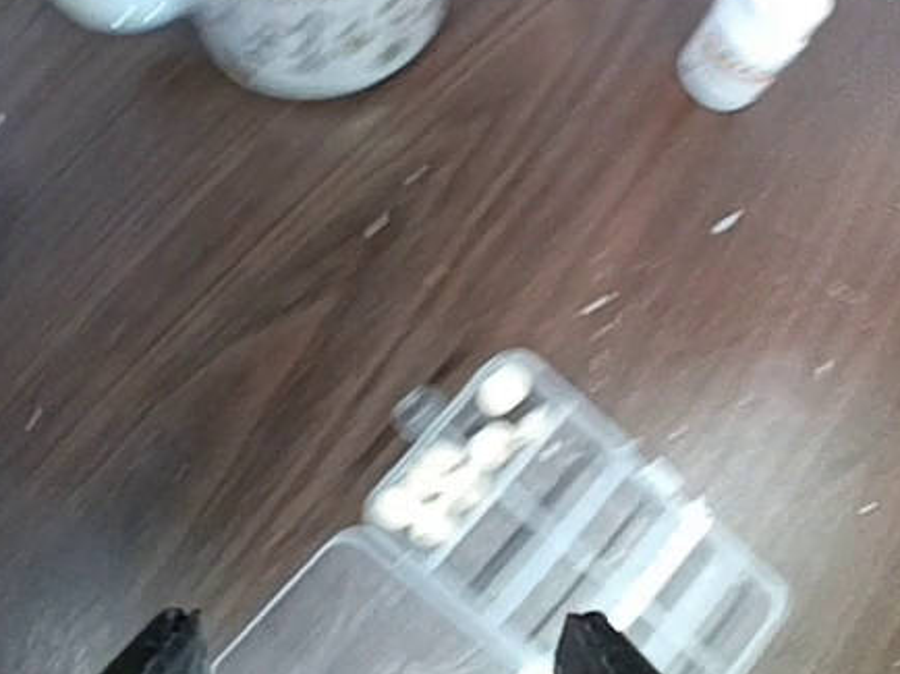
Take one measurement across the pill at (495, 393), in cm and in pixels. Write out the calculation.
True size ≈ 1.8 cm
Edges: (477, 405), (527, 375)
Apparent size = sqrt((527 - 477)^2 + (405 - 375)^2) = 58 px
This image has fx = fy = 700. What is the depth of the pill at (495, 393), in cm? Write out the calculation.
Depth = focal length * true size / apparent size = 700 * 1.8 / 58 = 21.7 cm
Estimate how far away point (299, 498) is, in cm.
20.5
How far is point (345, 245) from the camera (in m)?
0.23
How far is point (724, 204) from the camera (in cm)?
23.0
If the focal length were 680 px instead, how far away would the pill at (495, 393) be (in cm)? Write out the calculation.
Depth = focal length * true size / apparent size = 680 * 1.8 / 58 = 21.1 cm
